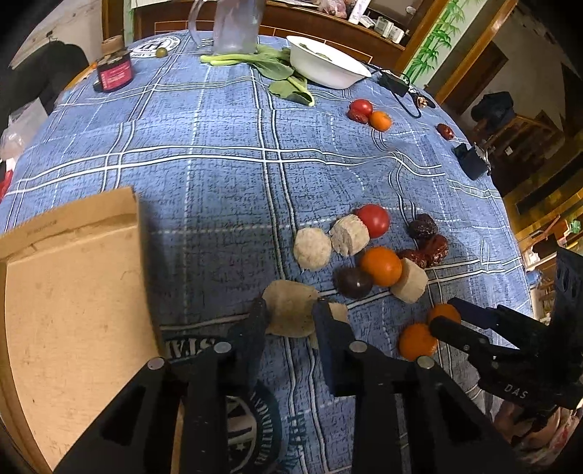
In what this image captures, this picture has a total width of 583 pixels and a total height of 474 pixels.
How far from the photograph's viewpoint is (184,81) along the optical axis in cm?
22.4

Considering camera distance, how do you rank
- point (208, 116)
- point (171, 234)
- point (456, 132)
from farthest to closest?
1. point (456, 132)
2. point (208, 116)
3. point (171, 234)

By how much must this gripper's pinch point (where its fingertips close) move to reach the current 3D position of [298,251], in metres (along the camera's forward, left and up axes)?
(0.024, -0.006, 0.031)

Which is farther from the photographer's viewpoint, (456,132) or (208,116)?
(456,132)

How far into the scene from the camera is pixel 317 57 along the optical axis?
22.2cm

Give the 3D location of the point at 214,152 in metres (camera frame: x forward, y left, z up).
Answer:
(0.184, 0.069, 0.085)

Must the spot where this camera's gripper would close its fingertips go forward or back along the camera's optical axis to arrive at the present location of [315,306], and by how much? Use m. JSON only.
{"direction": "back", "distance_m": 0.020}

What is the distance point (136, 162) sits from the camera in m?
0.159

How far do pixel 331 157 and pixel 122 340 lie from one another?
0.246 metres

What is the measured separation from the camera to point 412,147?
0.274m

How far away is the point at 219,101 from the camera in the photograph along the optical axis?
0.217 meters

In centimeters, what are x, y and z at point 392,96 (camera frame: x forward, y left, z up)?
(37.0, -22.1, 32.5)

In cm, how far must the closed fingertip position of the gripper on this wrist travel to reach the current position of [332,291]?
4.6

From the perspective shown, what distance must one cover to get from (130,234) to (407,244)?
0.808ft

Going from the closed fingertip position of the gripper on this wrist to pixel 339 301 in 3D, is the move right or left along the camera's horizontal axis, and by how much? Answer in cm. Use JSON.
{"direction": "right", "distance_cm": 3.7}

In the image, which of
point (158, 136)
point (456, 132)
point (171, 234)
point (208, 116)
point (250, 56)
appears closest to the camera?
point (171, 234)

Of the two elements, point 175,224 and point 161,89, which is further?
point 161,89

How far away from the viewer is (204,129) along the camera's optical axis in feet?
0.636

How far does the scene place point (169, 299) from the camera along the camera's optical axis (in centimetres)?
13.1

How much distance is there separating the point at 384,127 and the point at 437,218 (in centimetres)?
14.9

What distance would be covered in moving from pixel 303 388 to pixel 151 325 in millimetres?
104

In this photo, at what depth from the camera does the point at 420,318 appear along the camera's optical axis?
176 millimetres

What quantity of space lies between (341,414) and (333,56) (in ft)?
1.616

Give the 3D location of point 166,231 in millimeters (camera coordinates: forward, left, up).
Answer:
(147, 92, 10)

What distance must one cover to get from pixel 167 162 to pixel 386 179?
0.231 meters

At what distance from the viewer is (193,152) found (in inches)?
6.99
